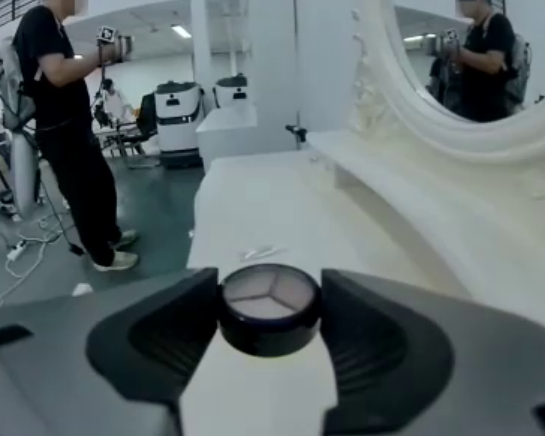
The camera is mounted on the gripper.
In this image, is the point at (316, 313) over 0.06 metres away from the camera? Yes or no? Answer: yes
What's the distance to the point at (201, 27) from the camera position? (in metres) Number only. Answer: 2.380
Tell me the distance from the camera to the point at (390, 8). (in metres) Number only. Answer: 0.312
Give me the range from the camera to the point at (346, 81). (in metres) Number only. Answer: 0.568
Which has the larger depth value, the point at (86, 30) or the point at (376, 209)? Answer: point at (86, 30)
